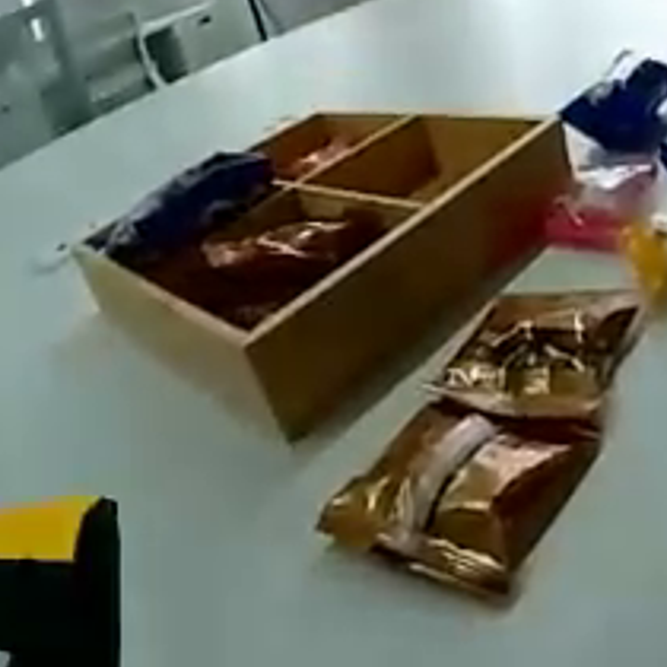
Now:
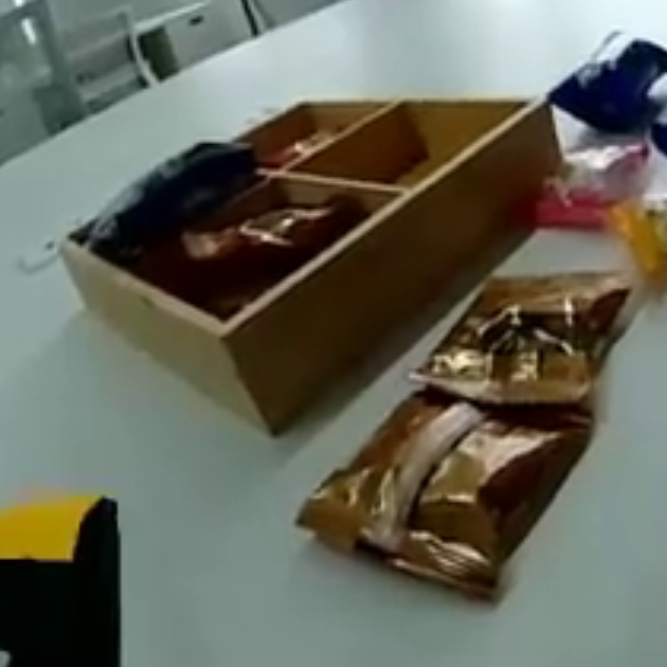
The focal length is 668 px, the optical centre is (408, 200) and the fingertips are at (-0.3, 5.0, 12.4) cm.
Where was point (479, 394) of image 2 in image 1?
[492, 407]
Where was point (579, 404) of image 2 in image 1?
[588, 419]
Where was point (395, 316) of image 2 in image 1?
[410, 328]
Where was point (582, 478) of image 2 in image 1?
[591, 488]
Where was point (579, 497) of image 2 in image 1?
[588, 506]
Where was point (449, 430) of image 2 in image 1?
[463, 441]
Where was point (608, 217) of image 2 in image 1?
[618, 236]
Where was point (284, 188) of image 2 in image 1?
[301, 200]
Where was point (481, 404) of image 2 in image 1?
[494, 417]
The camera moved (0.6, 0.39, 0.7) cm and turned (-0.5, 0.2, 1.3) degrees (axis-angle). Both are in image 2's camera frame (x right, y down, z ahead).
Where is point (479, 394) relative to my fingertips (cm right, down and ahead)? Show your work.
Same point in image 1: (492, 407)
Lens distortion: too large to triangulate
Depth by eye: about 20.4 cm
Right of the camera: about 2.2 cm
Down from the camera: about 6.1 cm
From the fingertips = (right, down, depth) - fingertips = (2.2, 6.1, 20.4) - (-0.3, 5.0, 12.4) = (2.5, 1.1, 8.0) cm
If I closed now, would that point be between the fingertips? no
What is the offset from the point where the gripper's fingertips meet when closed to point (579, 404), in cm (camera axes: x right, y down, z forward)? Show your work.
Same point in image 1: (588, 419)
Lens distortion: too large to triangulate
Depth by eye: about 19.0 cm
Right of the camera: about 5.2 cm
Down from the camera: about 6.2 cm
From the fingertips = (right, down, depth) - fingertips = (5.2, 6.2, 19.0) - (-0.3, 5.0, 12.4) = (5.5, 1.2, 6.6) cm
If I closed now, would that point be between the fingertips? no
